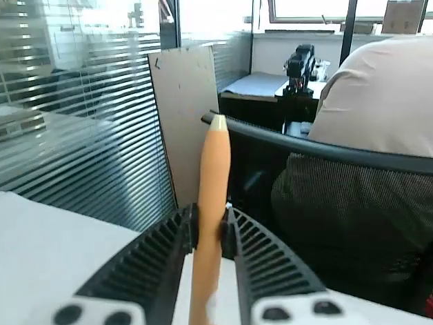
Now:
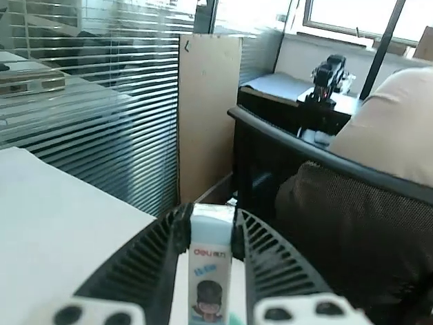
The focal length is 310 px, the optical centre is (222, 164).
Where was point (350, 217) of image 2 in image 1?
[343, 199]
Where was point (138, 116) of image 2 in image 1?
[123, 139]
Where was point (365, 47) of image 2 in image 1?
[333, 32]
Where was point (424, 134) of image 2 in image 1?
[398, 107]
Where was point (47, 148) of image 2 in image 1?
[37, 186]
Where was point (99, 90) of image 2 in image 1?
[79, 122]
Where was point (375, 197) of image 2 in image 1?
[364, 176]
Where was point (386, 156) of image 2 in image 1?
[366, 135]
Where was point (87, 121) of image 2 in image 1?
[73, 153]
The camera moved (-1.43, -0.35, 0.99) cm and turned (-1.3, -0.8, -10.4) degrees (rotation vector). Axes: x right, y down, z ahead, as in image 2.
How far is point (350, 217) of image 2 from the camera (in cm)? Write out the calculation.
In image 1: (343, 199)
Lens distortion: small
Without the rotation = (343, 199) rotated by (1.3, 0.8, 10.4) degrees = (340, 214)
Parallax in x = 340 - 350 = -10 px
Pixels from centre = 340 - 222 = 118 px
Depth = (focal length * move right - pixels from centre * move ahead) / parallax = (310 * (-1.43) - 118 * 0.99) / (-10) = (-443.3 - 116.82) / (-10) = -560.12 / (-10) = 56.0 cm
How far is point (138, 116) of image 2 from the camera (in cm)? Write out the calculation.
In image 1: (123, 139)
Lens distortion: small
Without the rotation = (123, 139) rotated by (1.3, 0.8, 10.4) degrees = (134, 115)
Parallax in x = 134 - 138 = -4 px, too small to triangulate
Estimated depth ~ 99.6 cm
